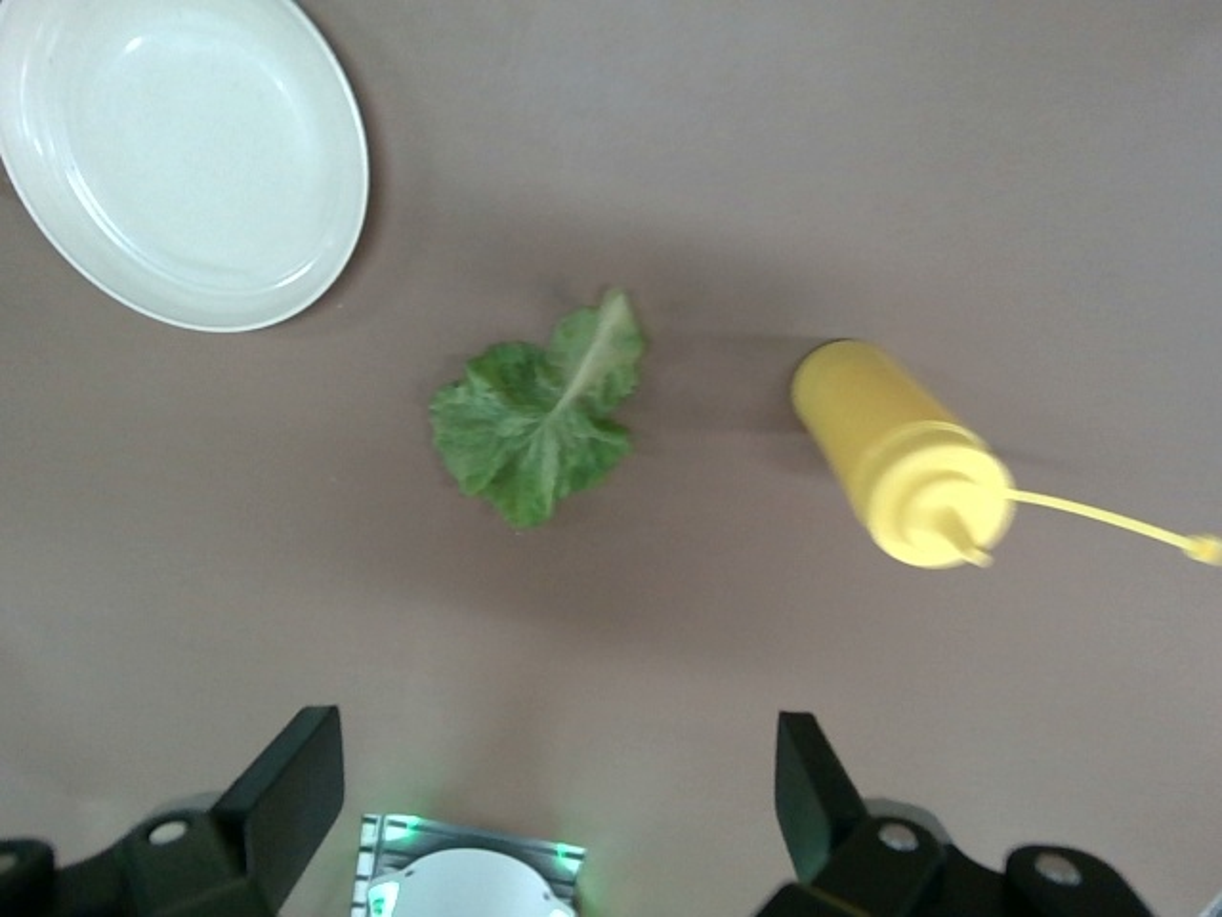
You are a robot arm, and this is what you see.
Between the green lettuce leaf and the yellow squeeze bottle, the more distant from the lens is the green lettuce leaf.
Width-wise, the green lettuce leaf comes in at 140 millimeters.
